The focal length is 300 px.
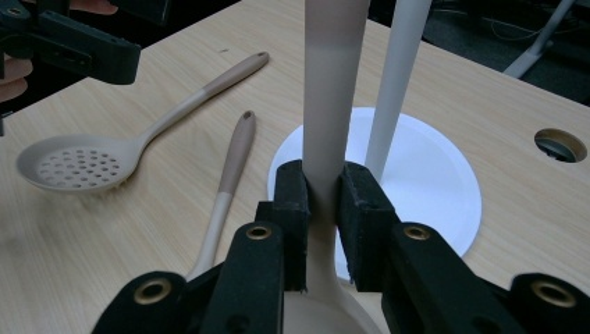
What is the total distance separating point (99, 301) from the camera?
26.1 cm

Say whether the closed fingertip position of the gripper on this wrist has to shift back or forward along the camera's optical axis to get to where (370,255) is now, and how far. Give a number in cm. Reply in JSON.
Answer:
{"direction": "back", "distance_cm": 3.8}

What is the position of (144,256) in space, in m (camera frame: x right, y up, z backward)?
(-0.141, -0.085, -0.283)

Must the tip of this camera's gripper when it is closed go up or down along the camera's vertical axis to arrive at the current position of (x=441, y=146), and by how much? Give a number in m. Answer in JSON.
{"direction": "up", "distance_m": 0.028}

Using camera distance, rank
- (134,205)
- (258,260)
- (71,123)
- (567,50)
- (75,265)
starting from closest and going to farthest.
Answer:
(258,260) → (75,265) → (134,205) → (71,123) → (567,50)

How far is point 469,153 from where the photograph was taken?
1.091 ft

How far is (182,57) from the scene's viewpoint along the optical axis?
1.554 ft

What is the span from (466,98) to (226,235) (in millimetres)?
339

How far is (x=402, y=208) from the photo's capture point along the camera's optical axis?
0.941 feet

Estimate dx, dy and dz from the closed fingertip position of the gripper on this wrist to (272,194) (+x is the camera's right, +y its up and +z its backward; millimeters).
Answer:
(-31, -21, -190)

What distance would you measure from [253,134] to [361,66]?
7.69 inches

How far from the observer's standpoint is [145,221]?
0.304 m

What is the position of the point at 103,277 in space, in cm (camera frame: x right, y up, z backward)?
(-17.3, -10.1, -27.3)

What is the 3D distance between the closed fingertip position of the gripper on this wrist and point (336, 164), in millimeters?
30

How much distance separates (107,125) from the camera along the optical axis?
390 mm

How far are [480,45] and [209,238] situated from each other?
171.0 centimetres

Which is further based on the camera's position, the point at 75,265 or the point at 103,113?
the point at 103,113

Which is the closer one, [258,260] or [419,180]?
[258,260]

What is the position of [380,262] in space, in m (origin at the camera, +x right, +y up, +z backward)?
(0.022, -0.024, -0.076)

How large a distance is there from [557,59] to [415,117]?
1553 mm

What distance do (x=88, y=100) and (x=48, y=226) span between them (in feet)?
0.642

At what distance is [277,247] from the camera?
0.212 ft

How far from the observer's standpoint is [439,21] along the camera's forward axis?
163.5cm

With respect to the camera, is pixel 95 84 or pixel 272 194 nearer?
pixel 272 194

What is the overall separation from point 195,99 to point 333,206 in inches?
13.44

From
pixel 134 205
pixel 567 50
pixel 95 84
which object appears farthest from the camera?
pixel 567 50

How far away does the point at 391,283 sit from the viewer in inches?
2.81
